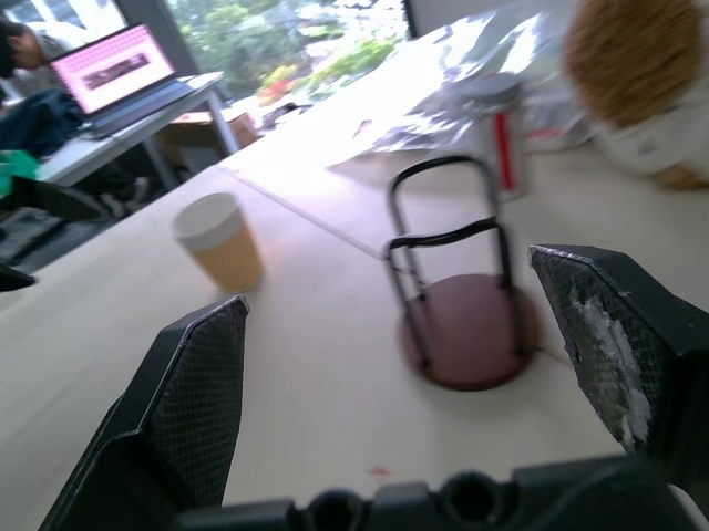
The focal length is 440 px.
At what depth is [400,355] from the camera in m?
0.313

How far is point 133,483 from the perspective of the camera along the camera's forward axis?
0.198ft

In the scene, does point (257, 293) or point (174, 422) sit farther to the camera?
point (257, 293)

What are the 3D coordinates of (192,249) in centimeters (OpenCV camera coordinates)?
(-14.5, -1.4, 40.4)

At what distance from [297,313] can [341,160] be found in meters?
0.273

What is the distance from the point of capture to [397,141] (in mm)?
504

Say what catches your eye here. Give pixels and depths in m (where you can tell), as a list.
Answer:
- holder (465, 322)
- laptop (112, 66): 1.453 m

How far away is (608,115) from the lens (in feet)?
0.996

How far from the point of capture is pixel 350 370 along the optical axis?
0.315 metres

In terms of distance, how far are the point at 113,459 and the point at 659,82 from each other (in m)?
0.352

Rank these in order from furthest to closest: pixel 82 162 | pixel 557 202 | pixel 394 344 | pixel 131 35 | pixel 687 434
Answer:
pixel 131 35
pixel 82 162
pixel 557 202
pixel 394 344
pixel 687 434

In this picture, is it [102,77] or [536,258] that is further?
[102,77]

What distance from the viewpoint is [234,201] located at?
16.03 inches

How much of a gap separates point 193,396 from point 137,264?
1.614 feet

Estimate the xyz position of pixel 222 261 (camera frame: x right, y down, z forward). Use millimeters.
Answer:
(-122, -3, 419)

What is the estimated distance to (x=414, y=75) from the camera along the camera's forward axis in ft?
1.862

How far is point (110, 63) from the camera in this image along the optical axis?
1.445 metres

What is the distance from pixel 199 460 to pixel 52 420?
37.3 centimetres
